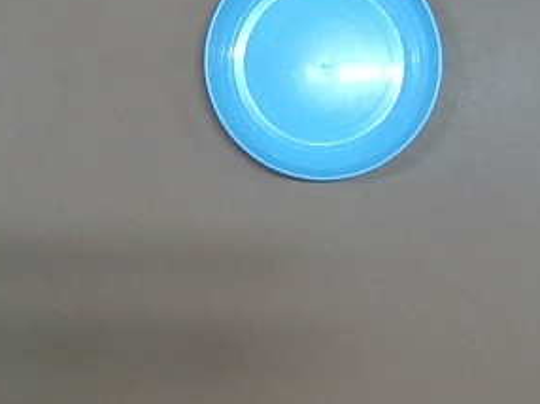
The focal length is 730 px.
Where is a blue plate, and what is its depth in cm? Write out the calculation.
Pixel: (323, 53)
Edges: (206, 61), (440, 61)
Size in pixels = 440 − 206 = 234 px
Physical size ≈ 19.6 cm
Distance = focal length × physical size ÷ size in pixels = 730 × 19.6 ÷ 234 = 61.1 cm
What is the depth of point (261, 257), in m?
0.639
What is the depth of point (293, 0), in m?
0.628
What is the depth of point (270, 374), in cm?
64.3
